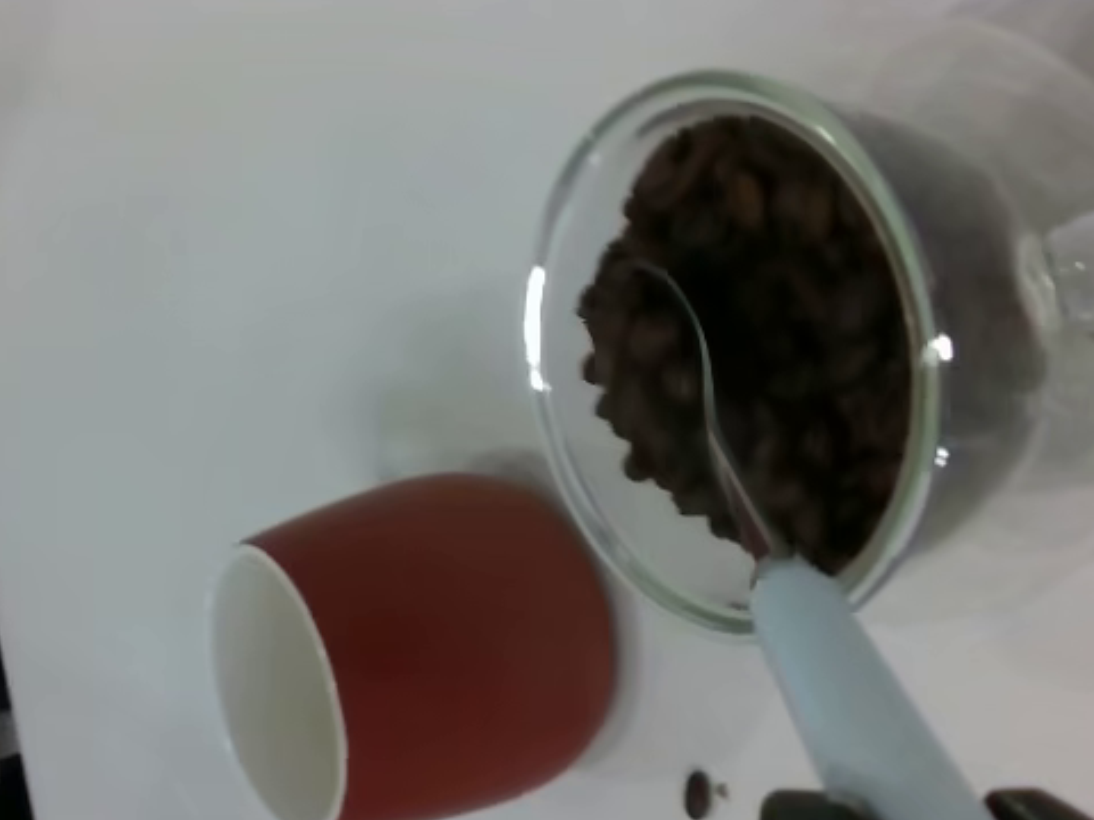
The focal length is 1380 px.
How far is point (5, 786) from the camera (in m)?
1.413
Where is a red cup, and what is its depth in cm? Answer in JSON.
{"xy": [413, 634], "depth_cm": 33.8}
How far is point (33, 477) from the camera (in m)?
0.792
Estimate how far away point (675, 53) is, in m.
0.316
